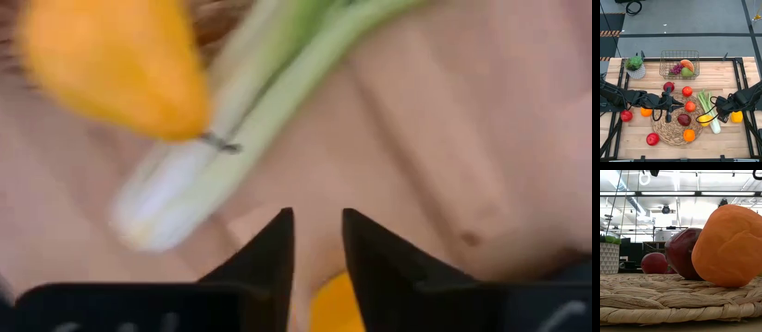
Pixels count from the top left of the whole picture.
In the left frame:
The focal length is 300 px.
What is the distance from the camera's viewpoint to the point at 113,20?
131 mm

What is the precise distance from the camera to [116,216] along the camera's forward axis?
0.749ft

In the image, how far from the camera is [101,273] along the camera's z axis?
9.42 inches

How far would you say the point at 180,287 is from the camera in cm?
3.4

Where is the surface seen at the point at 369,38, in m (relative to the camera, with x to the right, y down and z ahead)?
(0.049, -0.084, 0.196)

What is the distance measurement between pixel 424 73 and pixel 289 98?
0.301ft

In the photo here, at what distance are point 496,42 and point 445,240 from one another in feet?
0.46

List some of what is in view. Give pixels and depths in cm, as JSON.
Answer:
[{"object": "leek", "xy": [241, 139], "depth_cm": 21.2}]

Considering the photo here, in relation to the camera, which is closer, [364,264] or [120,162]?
[364,264]

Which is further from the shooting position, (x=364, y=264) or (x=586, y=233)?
(x=586, y=233)

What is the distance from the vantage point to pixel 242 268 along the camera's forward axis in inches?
2.45

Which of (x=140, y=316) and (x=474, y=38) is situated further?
(x=474, y=38)

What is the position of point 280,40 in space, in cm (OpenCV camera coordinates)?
(-1.0, -8.3, 19.6)

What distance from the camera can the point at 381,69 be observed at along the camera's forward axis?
0.20 m

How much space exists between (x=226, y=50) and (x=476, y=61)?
0.540 feet

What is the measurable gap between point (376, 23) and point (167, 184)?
183mm

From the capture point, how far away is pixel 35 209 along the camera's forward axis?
23.0 centimetres

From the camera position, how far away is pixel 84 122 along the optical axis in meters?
0.21
